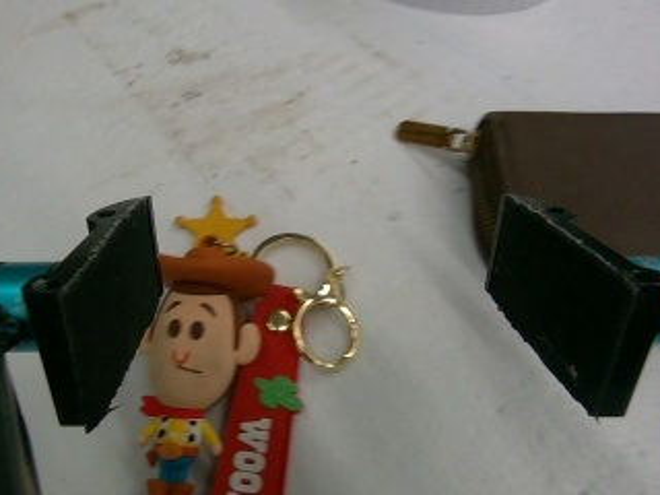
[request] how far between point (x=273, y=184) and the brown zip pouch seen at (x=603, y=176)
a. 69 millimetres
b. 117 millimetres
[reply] b
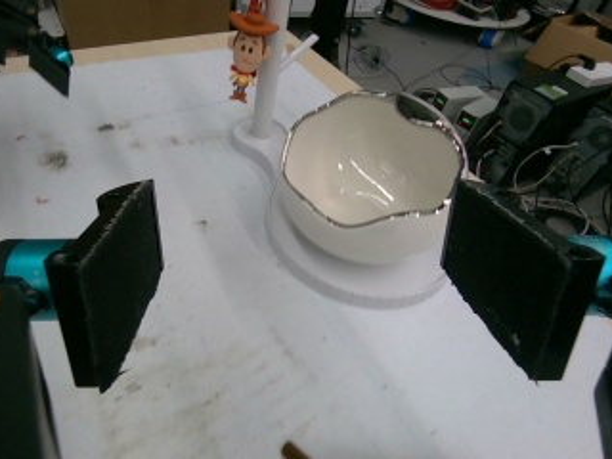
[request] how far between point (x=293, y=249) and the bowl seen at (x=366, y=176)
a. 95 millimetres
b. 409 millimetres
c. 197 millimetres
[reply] a
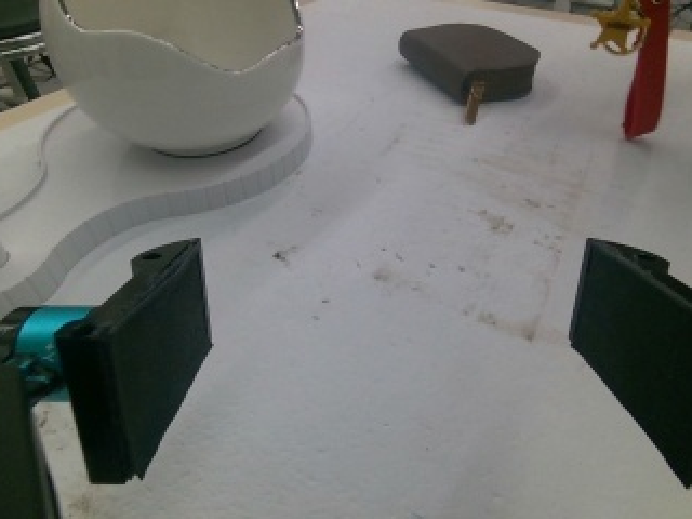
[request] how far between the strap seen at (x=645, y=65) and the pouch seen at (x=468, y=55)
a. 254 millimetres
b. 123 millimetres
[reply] b
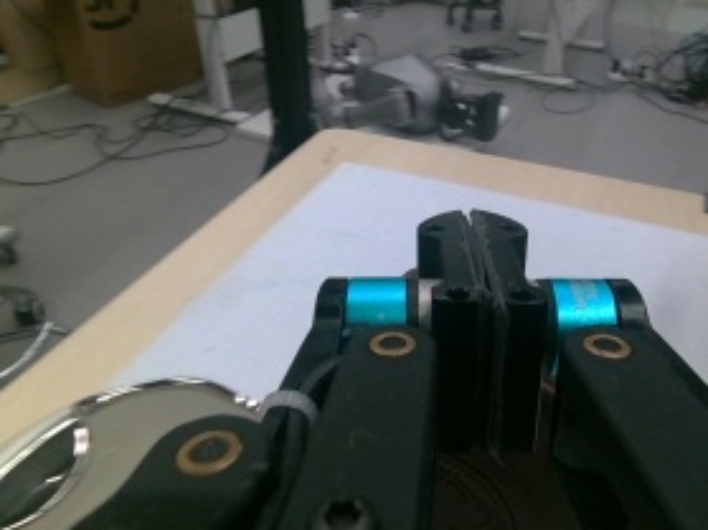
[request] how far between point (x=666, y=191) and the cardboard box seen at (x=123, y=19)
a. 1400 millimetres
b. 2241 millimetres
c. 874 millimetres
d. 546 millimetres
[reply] b
